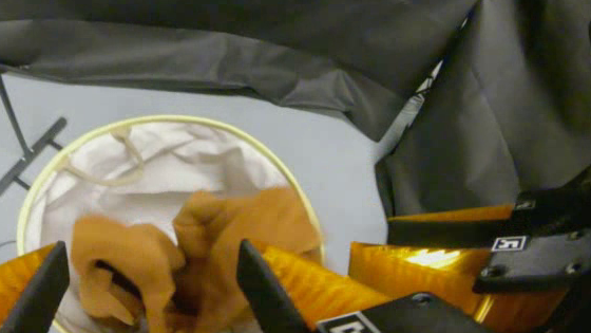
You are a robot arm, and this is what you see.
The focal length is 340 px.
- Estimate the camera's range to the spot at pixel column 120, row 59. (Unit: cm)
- Close to 89.7 cm.
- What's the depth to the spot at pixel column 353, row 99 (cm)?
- That's 123.2 cm.
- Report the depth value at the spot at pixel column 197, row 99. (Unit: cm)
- Roughly 112.1 cm from the viewpoint.
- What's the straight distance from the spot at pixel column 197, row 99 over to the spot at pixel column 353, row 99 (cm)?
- That's roughly 56.4 cm.
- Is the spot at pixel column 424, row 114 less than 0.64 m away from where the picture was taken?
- nope
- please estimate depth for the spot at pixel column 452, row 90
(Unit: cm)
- 96.8 cm.
